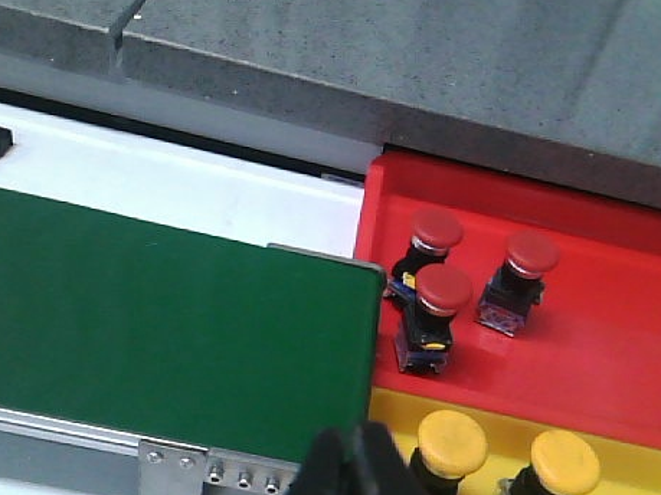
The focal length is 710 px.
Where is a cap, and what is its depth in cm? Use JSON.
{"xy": [565, 462], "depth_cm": 37.9}
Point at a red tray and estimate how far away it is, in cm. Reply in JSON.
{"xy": [645, 348], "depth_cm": 55.3}
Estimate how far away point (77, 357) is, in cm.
36.9
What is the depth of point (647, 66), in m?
0.692
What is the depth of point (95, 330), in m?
0.383
